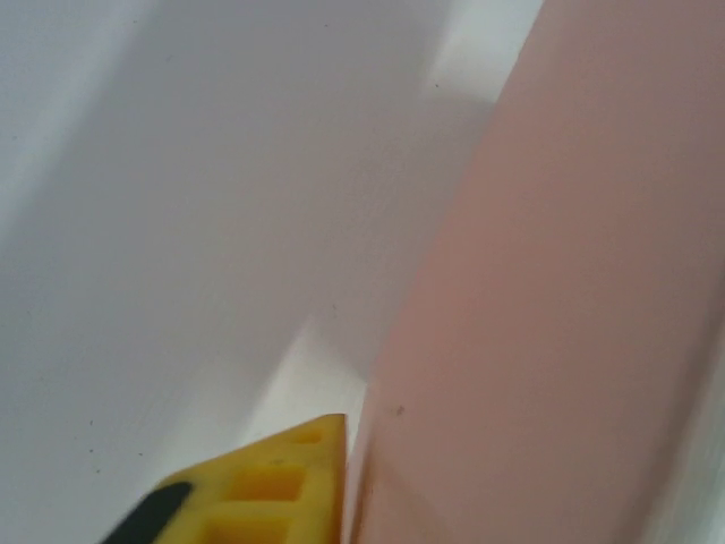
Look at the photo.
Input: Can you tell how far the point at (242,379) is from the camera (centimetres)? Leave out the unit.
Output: 18.7
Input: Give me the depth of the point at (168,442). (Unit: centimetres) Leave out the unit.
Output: 18.0
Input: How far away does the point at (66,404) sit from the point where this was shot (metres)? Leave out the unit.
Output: 0.179
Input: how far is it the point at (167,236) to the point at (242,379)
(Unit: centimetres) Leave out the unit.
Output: 7.0
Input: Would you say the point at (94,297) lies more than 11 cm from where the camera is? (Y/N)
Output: Y.
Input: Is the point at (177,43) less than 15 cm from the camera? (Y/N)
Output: N.
